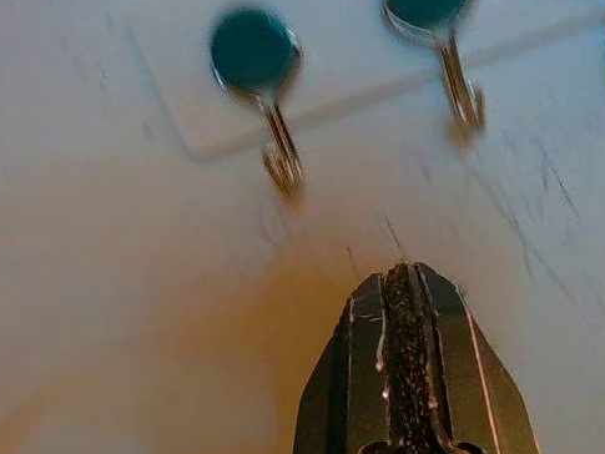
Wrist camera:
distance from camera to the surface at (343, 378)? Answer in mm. 74
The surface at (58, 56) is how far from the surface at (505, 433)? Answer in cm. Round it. 12
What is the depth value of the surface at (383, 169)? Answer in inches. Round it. 5
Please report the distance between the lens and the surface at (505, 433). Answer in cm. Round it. 6
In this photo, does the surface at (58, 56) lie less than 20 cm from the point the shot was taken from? Yes
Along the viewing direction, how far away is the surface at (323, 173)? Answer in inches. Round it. 5
